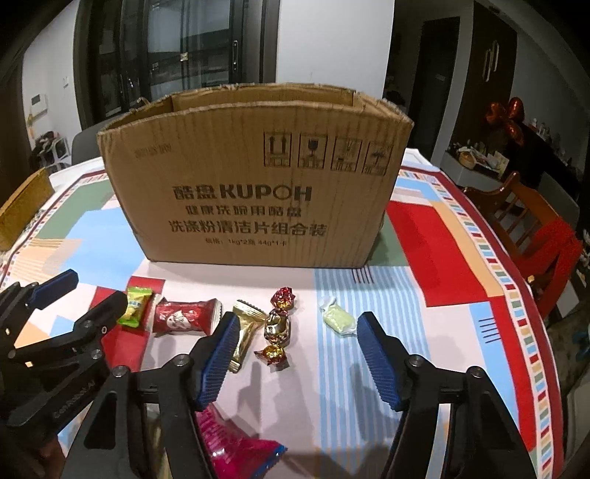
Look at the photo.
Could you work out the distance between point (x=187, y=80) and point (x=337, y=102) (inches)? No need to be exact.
I'd say 54 in.
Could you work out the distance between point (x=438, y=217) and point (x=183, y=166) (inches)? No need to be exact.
I'd say 13 in.
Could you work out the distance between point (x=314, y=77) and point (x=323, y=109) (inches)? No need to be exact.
I'd say 46 in.
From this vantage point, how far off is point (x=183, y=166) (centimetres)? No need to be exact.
Around 13 cm.
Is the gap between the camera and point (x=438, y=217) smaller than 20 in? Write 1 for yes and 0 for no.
1
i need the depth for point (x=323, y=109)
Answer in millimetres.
It's roughly 108 mm from the lens.
